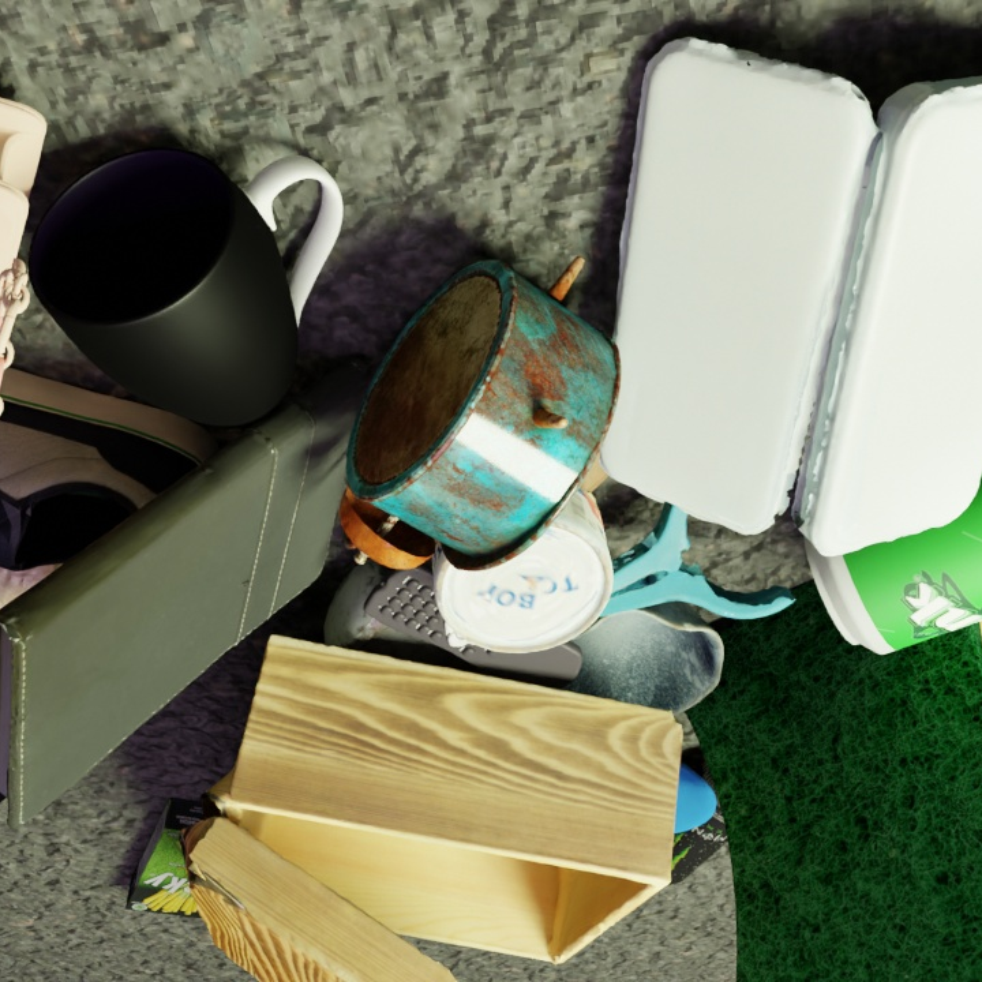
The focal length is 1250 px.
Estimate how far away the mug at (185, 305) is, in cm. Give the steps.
Opposite edges: (28, 246), (334, 244)
Physical size: about 12.3 cm
Apparent size = sqrt((334 - 28)^2 + (246 - 244)^2) = 306 px
Depth = focal length * physical size / apparent size = 1250 * 12.3 / 306 = 50.2 cm
